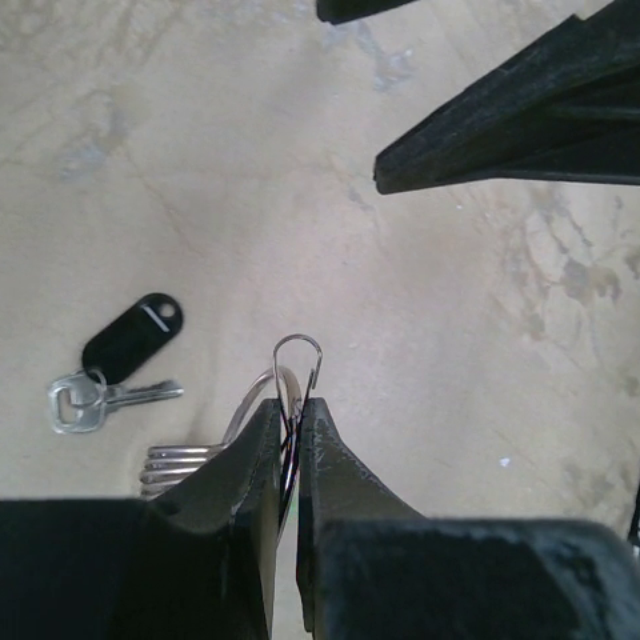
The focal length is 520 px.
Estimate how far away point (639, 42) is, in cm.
7.9
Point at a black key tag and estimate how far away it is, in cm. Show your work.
Pixel: (135, 336)
Edge pixels: (96, 368), (176, 304)
Apparent span = √((176 − 96)² + (368 − 304)²) = 102 px
Real span ≈ 4.3 cm
Depth = focal length × real span / apparent span = 520 × 4.3 / 102 = 21.9 cm
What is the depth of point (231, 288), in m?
0.245
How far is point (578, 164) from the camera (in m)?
0.117
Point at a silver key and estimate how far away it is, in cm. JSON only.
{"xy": [87, 399], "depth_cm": 21.6}
